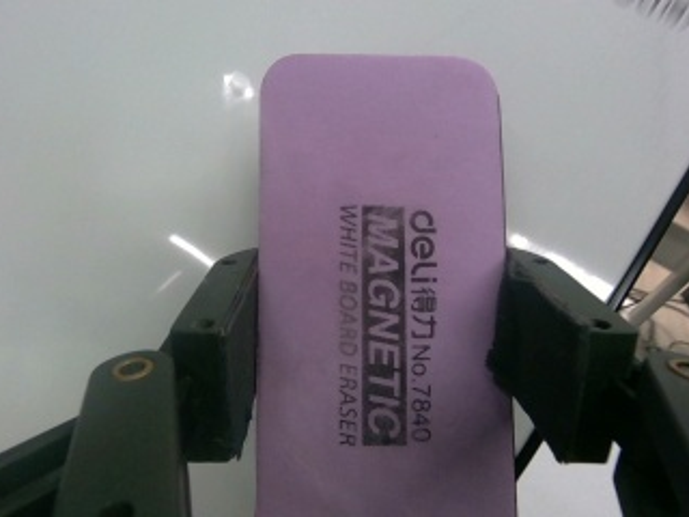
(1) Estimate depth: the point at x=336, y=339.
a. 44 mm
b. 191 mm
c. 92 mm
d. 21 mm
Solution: c.
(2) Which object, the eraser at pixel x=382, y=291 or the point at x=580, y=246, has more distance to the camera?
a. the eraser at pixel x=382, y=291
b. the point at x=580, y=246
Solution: b.
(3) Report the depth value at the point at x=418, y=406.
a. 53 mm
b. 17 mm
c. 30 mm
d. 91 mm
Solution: d.
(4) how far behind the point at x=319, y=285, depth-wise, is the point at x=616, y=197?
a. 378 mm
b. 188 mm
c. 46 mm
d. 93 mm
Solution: c.
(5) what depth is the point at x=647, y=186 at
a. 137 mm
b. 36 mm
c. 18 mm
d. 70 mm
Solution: a.
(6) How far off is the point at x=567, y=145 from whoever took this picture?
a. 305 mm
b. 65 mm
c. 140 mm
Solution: c.
